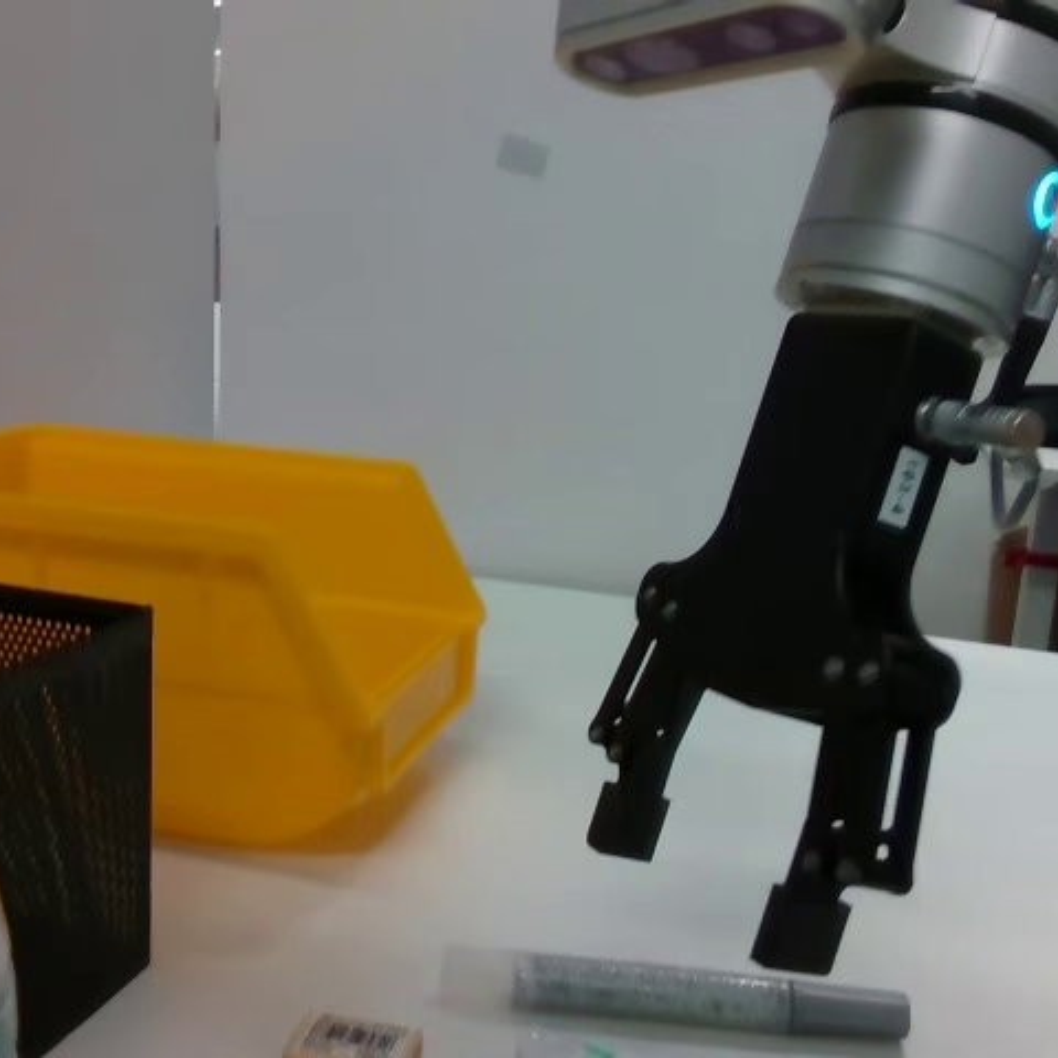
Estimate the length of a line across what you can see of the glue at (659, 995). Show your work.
Real size ~ 12.9 cm
Edge pixels: (443, 975), (908, 1019)
Apparent size = sqrt((908 - 443)**2 + (1019 - 975)**2) = 467 px
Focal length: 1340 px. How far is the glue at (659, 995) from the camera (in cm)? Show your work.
Distance = focal length * real size / apparent size = 1340 * 12.9 / 467 = 37.0 cm
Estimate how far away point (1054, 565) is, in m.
2.019
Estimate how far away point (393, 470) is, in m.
0.544
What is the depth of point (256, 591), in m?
0.428
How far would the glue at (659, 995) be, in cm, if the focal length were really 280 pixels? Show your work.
Distance = focal length * real size / apparent size = 280 * 12.9 / 467 = 7.7 cm
